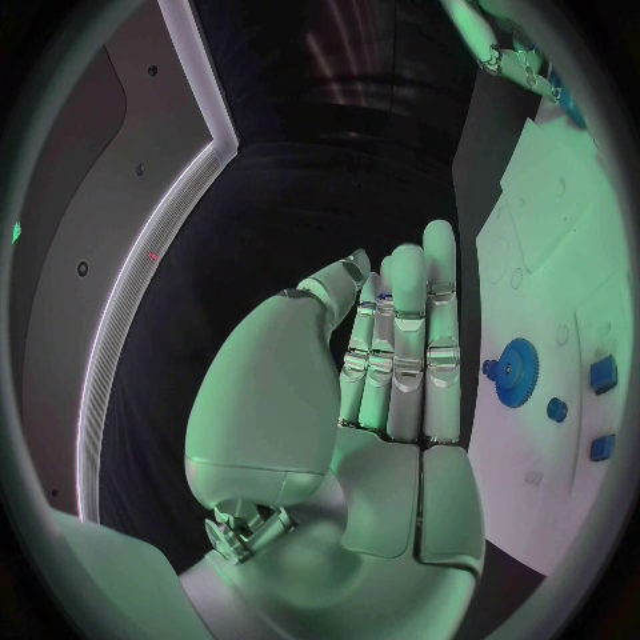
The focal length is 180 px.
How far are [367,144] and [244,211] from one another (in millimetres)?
971

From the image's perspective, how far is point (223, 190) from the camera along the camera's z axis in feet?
4.067

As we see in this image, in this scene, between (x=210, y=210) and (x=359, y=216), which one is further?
(x=210, y=210)

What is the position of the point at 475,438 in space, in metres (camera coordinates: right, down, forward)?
(0.194, 0.119, 0.163)

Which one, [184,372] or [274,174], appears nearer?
[184,372]

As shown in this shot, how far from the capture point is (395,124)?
36.64 inches

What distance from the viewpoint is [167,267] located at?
1064mm

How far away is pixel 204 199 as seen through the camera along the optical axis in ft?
4.180

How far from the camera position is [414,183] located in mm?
900

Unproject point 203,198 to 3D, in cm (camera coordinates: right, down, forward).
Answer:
(-107.5, -89.3, 129.3)

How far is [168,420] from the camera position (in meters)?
0.699

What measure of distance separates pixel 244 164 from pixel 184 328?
4.090 ft

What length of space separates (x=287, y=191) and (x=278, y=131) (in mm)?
782

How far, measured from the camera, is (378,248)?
2.596 ft

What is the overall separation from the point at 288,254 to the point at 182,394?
31.43 inches

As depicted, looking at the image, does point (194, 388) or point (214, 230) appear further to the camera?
point (214, 230)

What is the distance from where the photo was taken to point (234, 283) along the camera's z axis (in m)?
0.877

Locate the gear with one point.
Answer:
(518, 367)
